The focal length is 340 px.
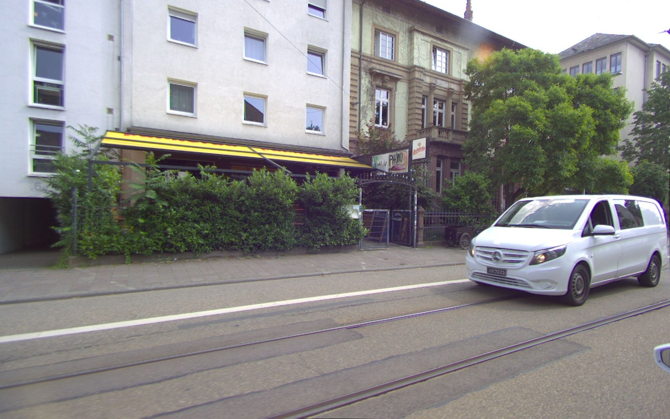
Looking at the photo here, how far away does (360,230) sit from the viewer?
12.1m

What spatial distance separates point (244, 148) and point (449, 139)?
12.2 m

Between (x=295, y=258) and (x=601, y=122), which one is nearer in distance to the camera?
(x=295, y=258)

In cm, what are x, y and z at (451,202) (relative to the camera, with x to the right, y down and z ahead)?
(502, -41, 1514)

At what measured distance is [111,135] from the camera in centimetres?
1122

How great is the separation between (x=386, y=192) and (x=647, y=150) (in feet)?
121

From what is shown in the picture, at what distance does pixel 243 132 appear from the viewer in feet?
52.2

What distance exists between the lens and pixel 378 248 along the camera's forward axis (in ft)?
41.2

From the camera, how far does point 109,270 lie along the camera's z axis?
25.4 ft

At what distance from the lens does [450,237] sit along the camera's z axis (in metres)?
14.1

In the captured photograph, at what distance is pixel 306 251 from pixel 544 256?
6956mm

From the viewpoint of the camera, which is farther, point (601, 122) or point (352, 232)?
point (601, 122)

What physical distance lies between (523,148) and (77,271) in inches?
630

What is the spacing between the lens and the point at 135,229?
8837 millimetres

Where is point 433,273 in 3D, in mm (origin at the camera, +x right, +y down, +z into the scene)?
(2304, 1428, 8284)

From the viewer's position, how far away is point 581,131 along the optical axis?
15.8 m

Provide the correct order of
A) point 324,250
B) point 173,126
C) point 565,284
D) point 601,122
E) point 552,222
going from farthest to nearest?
1. point 601,122
2. point 173,126
3. point 324,250
4. point 552,222
5. point 565,284

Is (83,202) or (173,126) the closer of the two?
(83,202)

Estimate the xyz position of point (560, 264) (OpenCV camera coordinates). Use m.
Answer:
(3.81, 0.85, 5.87)

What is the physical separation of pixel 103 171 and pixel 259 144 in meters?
7.39

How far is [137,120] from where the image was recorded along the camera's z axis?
13735 millimetres

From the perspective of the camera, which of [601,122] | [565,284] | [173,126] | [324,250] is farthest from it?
[601,122]

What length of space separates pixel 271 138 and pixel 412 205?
24.8 ft
